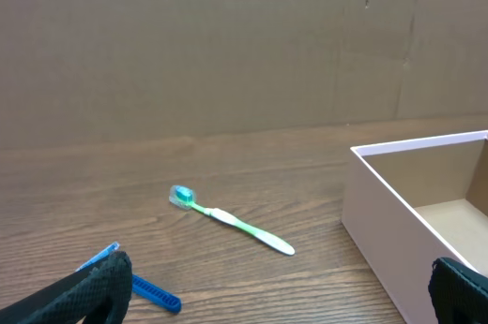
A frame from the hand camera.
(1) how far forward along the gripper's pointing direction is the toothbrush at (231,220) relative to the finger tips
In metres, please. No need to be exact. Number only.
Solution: 0.23
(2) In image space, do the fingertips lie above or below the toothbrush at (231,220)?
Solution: below
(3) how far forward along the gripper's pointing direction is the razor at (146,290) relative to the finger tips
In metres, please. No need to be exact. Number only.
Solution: 0.13
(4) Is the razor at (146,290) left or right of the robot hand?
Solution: left
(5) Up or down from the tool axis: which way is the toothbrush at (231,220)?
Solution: down
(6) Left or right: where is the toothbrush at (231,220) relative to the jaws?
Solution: left
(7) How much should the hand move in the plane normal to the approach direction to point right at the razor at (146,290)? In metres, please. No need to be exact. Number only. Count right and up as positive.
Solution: (-0.13, -0.16)
